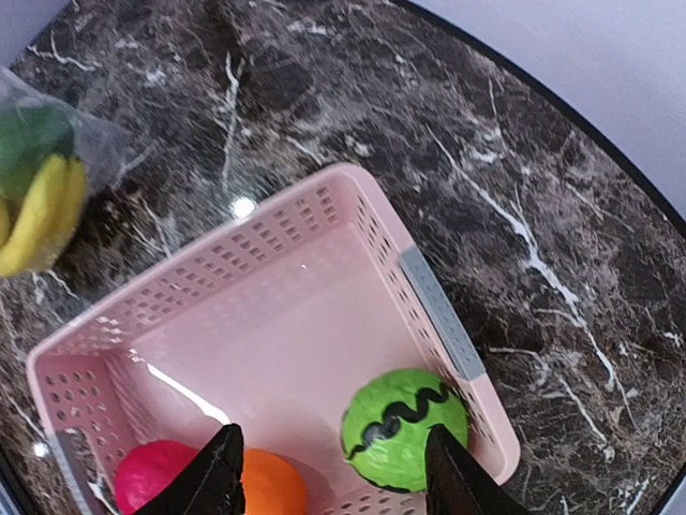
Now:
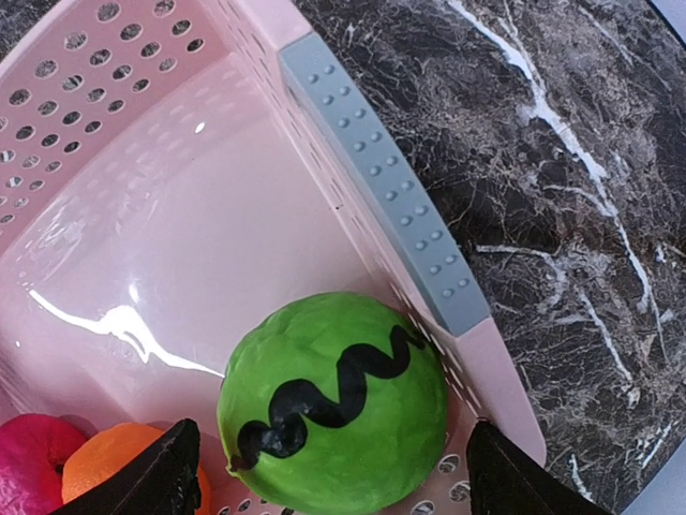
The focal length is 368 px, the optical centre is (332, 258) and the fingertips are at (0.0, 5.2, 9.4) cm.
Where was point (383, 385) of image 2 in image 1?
[436, 406]
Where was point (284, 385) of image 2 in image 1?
[390, 405]
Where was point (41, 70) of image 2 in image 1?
[255, 226]
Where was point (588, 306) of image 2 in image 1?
[566, 386]
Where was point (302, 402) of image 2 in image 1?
[398, 412]
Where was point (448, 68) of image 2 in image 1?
[477, 238]
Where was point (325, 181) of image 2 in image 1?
[405, 309]
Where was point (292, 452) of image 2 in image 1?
[391, 436]
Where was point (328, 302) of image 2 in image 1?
[407, 371]
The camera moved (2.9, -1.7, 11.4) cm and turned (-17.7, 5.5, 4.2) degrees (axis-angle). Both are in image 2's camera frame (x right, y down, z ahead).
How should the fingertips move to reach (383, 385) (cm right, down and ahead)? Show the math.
Match in image 1: (436, 406)
Lens distortion: too large to triangulate
Depth ≈ 9.2 cm
Right of the camera = (x − centre x) × depth ÷ focal length = (383 − 332) × 9.2 ÷ 368 = 1.3 cm
Down from the camera = (y − centre y) × depth ÷ focal length = (385 − 258) × 9.2 ÷ 368 = 3.2 cm
Offset = (right, down, depth) − fingertips = (1.3, 3.2, 9.2) − (0.0, 5.2, 9.4) = (1.3, -2.0, -0.2) cm
Is that point where the fingertips would close? maybe
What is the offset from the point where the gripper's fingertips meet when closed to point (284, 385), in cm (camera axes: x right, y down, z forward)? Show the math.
Match in image 1: (390, 405)
Lens distortion: too large to triangulate
Depth ≈ 9.2 cm
Right of the camera ≈ -1.3 cm
Down from the camera ≈ 3.3 cm
Offset = (right, down, depth) − fingertips = (-1.3, 3.3, 9.2) − (0.0, 5.2, 9.4) = (-1.3, -1.9, -0.2) cm
Is that point where the fingertips would close? maybe
